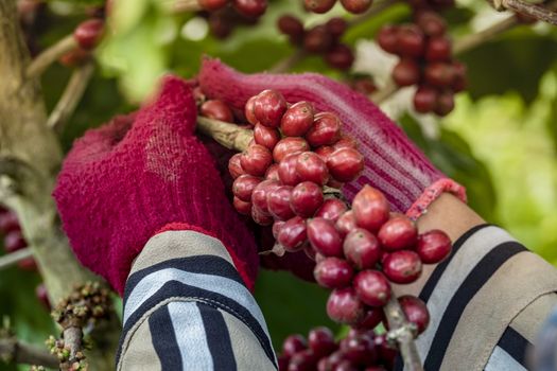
Input: depth of the coffee cherry @ (370, 208)
[centimeters]
Output: 37.1
Input: How much deeper does the twig @ (70, 96) sit in the image than the spot at (526, 286) (centimeters)?
Output: 18.6
Input: From this vantage point, how far off is the cluster of coffee cherries @ (292, 166) (centimeters)?
Output: 39.8
Input: How distant is the twig @ (70, 96) from the coffee cherry @ (370, 208) (centimeters)?
Output: 28.0
Input: Is it the spot at (86, 254) or the spot at (128, 50) that's closer to the camera?
Output: spot at (128, 50)
Input: Is the camera more than 20 cm away from the magenta glove @ (358, 123)? Return a boolean.
Output: True
Input: How far away does the spot at (128, 236) sit from the point where this was shot (centimeters)?
Output: 43.5
